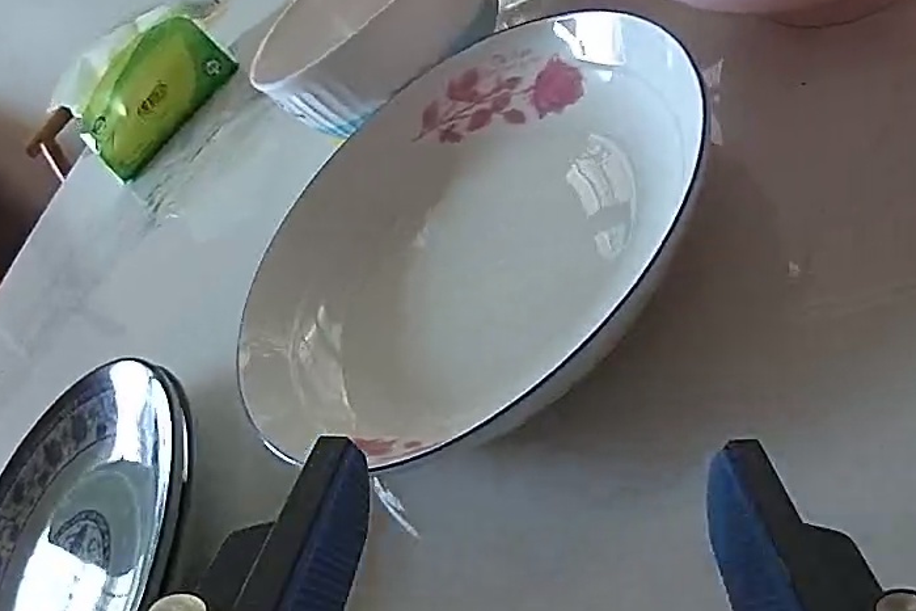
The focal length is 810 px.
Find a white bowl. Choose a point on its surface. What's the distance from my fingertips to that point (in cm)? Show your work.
Where the fingertips would meet: at (540, 472), depth ≈ 12.9 cm
White bowl: at (481, 243), depth ≈ 26.5 cm
Ahead = object depth - fingertip depth = 26.5 - 12.9 = 13.6 cm
Right of the fingertips ≈ -1.8 cm
Down from the fingertips ≈ -3.9 cm
Straight-line distance = √(ahead² + right² + down²) = √(13.6² + (-1.8)² + (-3.9)²) = 14.3 cm
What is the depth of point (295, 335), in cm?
26.1
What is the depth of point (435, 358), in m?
0.241
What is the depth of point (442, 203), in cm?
29.2
